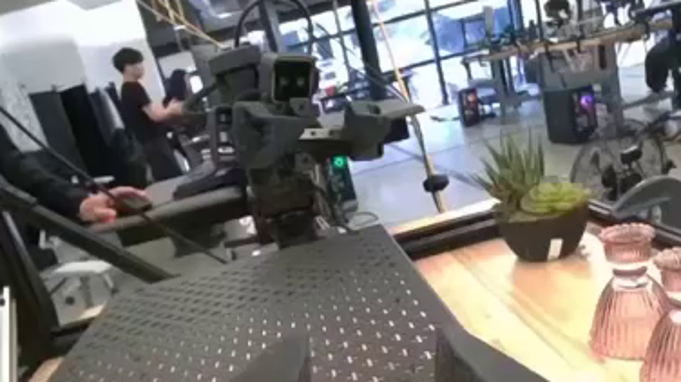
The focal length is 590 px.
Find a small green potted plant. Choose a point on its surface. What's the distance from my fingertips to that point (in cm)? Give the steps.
Where the fingertips would meet: pixel (378, 351), depth ≈ 10.9 cm
Small green potted plant: pixel (540, 210), depth ≈ 64.3 cm
Forward = object depth − fingertip depth = 64.3 − 10.9 = 53.4 cm
Right of the fingertips ≈ 23.0 cm
Down from the fingertips ≈ -6.3 cm
Straight-line distance = √(forward² + right² + down²) = √(53.4² + 23.0² + (-6.3)²) = 58.5 cm
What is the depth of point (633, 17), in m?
4.245
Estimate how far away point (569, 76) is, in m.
4.857
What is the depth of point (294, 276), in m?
0.391
